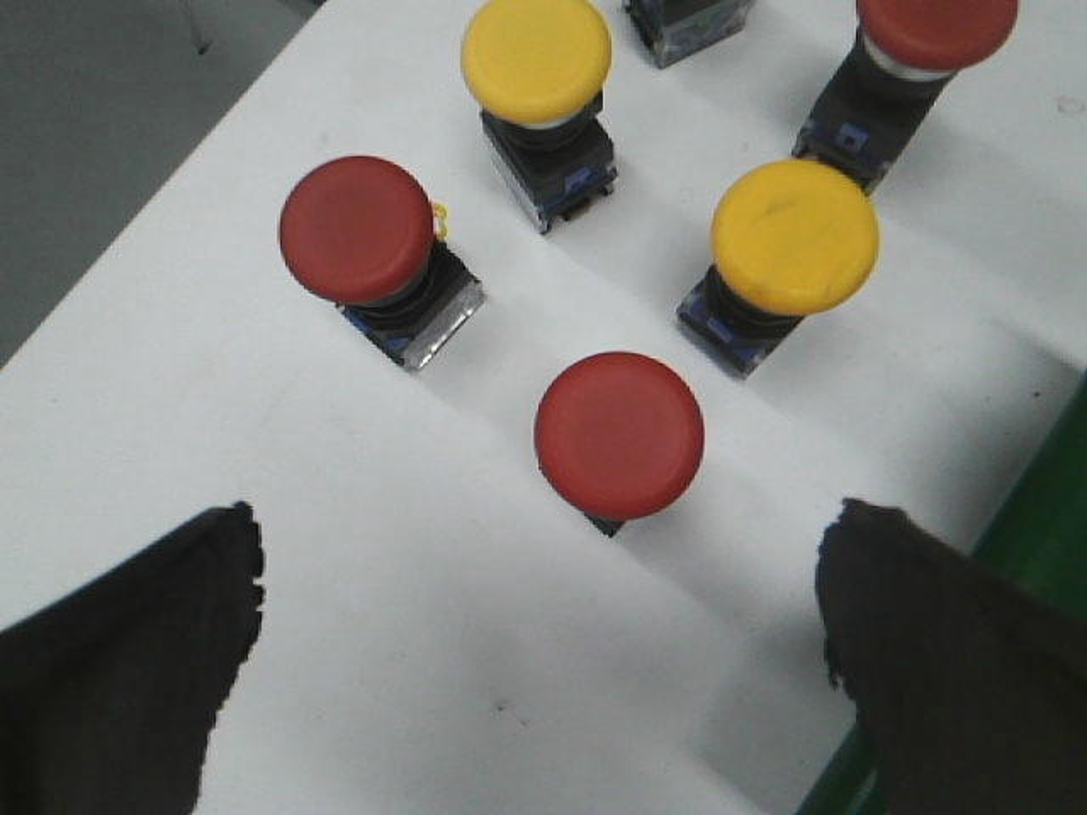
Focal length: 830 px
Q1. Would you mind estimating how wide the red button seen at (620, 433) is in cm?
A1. 3.8 centimeters

